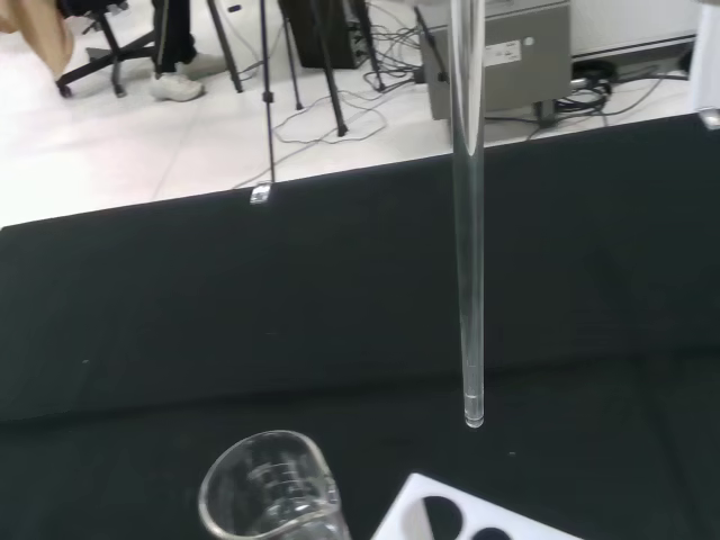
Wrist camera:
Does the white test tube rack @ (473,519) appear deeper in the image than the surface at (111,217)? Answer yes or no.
No
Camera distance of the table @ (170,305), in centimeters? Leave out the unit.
67.7
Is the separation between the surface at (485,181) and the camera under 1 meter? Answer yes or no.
Yes
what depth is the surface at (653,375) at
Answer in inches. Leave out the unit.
19.5
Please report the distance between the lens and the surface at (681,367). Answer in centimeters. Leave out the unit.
49.6
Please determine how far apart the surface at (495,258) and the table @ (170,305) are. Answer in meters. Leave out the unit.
0.318
